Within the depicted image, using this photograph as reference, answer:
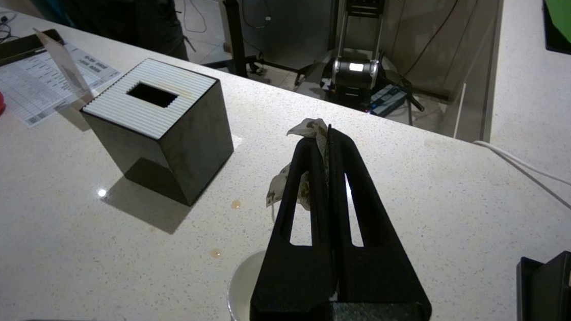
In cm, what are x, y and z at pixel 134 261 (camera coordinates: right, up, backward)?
(-21.0, -14.0, -46.6)

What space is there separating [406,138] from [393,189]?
120mm

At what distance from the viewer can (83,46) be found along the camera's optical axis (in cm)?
83.9

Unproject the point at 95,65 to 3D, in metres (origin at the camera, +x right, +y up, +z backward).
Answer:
(-0.446, 0.222, -0.781)

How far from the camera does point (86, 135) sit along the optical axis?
632mm

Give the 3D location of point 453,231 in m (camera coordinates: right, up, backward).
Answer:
(0.239, -0.100, -0.458)

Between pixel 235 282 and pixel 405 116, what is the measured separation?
51.99 inches

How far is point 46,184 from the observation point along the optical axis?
561 millimetres

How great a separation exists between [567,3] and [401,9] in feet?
2.397

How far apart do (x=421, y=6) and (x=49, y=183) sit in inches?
59.12

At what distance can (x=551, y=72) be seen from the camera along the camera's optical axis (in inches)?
26.55

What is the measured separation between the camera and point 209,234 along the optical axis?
485 millimetres

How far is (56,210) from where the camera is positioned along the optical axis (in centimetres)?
52.8

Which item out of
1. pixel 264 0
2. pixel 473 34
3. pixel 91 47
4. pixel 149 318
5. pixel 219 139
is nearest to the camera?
pixel 149 318

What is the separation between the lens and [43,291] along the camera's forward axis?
1.464ft

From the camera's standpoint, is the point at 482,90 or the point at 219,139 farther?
the point at 482,90

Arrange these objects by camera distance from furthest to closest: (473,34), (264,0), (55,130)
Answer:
(264,0) → (473,34) → (55,130)

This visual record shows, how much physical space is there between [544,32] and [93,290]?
106.8cm

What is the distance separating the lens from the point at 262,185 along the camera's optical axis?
534 mm

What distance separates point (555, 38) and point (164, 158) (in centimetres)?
91.1

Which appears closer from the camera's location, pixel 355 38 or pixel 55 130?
pixel 55 130

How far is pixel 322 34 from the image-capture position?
66.46 inches

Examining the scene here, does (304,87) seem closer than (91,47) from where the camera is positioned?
No
